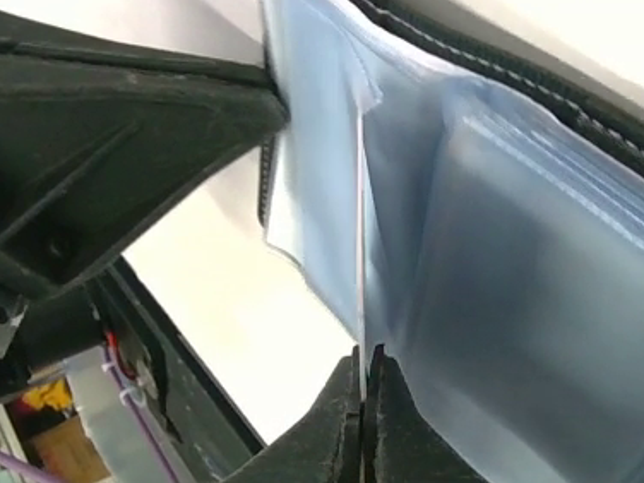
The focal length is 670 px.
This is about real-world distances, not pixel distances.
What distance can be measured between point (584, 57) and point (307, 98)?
0.079 m

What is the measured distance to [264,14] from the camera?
0.570ft

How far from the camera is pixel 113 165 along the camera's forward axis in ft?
0.609

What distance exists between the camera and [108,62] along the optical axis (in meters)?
0.177

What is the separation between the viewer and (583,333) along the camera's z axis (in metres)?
0.113

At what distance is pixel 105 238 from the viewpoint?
0.197 metres

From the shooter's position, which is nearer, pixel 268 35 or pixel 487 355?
pixel 487 355

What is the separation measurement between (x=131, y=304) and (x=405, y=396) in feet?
1.185

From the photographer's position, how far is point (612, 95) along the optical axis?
10.4 centimetres

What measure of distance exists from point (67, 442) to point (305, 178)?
255.1cm

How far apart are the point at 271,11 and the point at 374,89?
4.3 cm

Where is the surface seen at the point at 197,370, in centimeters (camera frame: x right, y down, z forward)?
(-7.0, 7.4, 39.1)

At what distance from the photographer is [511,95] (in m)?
0.113

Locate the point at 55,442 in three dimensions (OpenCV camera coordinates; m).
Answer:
(-0.946, 0.722, 2.473)

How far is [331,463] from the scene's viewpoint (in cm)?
8.6

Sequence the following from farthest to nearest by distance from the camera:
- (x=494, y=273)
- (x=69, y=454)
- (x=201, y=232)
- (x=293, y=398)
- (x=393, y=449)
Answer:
(x=69, y=454) > (x=201, y=232) > (x=293, y=398) > (x=494, y=273) > (x=393, y=449)

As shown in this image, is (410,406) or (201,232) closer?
(410,406)

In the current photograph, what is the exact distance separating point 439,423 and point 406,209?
55 mm

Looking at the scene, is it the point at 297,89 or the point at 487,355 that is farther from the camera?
the point at 297,89

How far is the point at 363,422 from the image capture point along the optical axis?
102 mm

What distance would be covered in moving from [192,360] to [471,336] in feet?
0.925

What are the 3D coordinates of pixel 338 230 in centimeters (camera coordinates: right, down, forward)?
(0.5, -0.3, 17.8)

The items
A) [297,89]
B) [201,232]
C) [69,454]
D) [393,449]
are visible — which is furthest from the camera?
[69,454]
